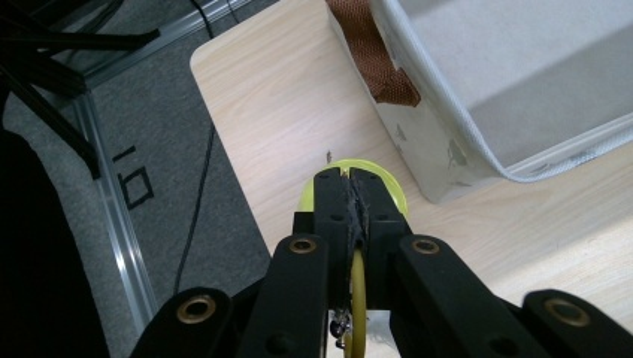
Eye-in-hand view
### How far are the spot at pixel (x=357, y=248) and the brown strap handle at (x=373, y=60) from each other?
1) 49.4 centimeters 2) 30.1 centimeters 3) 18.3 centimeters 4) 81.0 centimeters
3)

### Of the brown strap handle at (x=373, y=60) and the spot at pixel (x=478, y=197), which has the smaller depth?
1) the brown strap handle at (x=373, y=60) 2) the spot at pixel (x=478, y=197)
1)

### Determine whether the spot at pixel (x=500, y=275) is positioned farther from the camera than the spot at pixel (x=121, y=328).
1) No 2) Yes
1)

